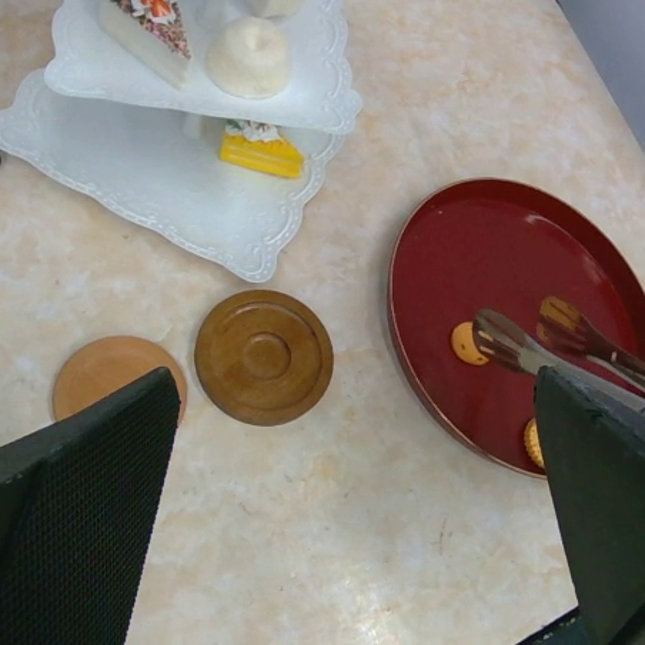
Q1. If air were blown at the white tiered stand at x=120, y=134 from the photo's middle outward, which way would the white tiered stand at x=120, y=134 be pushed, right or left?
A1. left

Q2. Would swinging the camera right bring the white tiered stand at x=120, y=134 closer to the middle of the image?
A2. no

